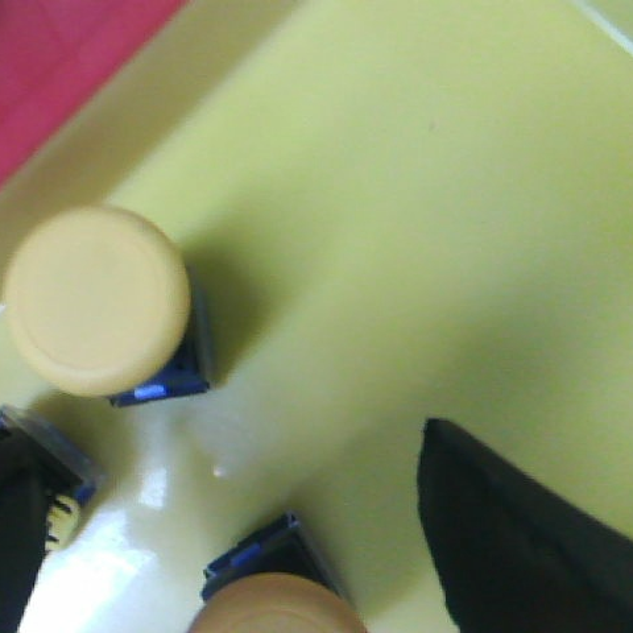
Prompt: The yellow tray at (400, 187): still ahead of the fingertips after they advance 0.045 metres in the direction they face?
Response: Yes.

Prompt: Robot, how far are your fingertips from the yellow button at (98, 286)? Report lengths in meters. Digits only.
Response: 0.047

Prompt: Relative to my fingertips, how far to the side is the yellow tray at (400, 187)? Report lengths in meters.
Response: right by 0.051

